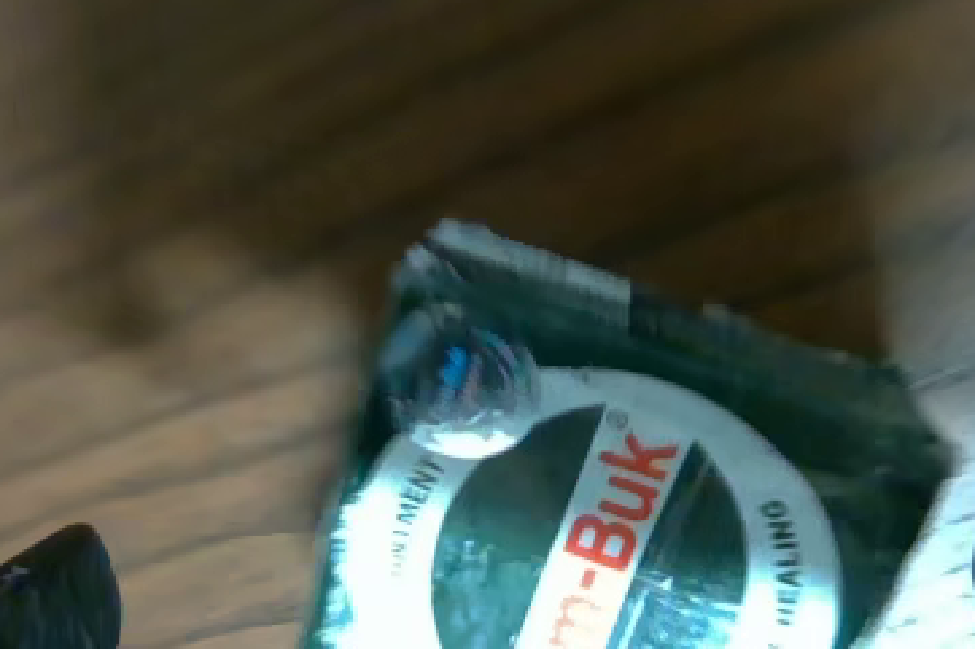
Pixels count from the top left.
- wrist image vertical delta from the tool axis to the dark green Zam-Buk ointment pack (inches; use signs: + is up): 0.4
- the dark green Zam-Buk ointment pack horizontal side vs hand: right
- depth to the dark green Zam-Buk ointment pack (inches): 3.7
